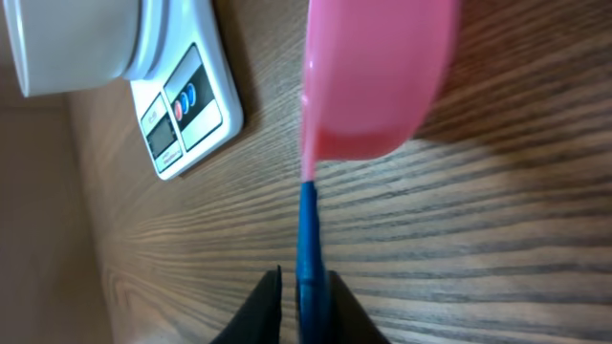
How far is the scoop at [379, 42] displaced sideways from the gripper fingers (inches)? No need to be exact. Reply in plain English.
1 in to the right to line up with the scoop at [379, 42].
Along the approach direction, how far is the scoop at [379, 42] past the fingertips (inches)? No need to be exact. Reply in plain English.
1 in in the pointing direction.
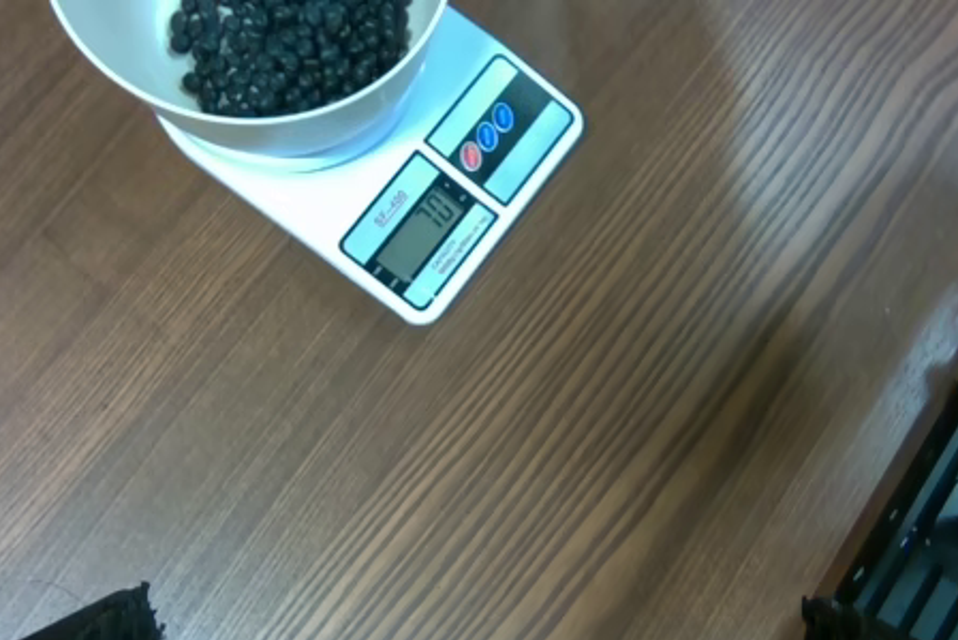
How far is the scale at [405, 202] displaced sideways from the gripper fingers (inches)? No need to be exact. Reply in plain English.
2 in to the left to line up with the scale at [405, 202].
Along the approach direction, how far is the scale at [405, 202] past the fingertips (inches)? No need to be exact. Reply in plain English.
11 in in the pointing direction.
